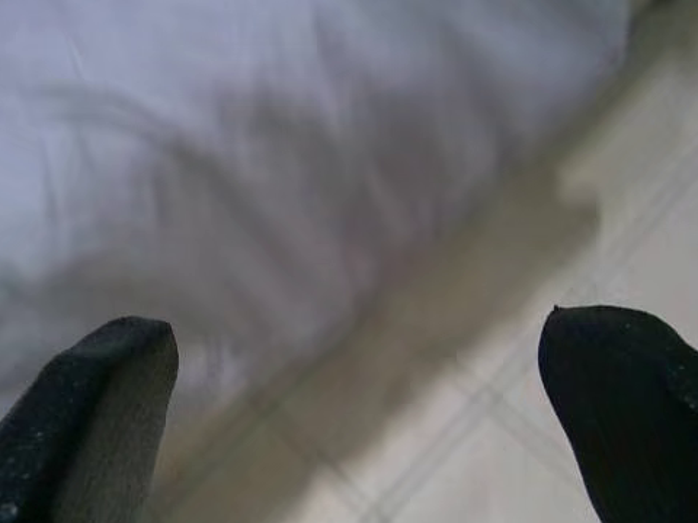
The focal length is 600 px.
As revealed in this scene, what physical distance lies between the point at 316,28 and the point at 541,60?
0.664 feet

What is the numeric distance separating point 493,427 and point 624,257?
271 millimetres

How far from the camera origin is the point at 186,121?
1.055ft

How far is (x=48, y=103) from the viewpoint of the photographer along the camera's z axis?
30.1 centimetres

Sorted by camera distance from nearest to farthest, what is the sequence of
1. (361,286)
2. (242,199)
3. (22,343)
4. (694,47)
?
(22,343)
(242,199)
(361,286)
(694,47)

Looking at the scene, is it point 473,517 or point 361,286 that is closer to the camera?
point 361,286

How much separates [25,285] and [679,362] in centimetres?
30.7

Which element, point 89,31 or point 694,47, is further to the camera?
point 694,47

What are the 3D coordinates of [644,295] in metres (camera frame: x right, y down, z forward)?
(0.350, 0.041, 0.704)

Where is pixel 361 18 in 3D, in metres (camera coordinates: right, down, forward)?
(0.007, -0.146, 0.355)

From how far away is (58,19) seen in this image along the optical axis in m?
0.316

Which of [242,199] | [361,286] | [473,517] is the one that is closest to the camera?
[242,199]

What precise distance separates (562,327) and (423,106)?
33.0cm

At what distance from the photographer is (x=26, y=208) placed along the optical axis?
11.50 inches

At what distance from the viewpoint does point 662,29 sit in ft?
2.843

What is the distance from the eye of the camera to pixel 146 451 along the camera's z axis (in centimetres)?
8.8

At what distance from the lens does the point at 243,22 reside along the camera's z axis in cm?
32.4

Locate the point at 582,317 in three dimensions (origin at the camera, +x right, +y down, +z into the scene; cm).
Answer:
(3.8, 0.9, 9.6)

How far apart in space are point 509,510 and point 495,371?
0.501ft

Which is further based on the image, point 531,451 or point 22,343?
point 531,451

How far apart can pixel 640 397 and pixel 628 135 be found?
832mm

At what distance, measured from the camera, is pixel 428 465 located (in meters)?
0.649

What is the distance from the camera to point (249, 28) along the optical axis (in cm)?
32.5
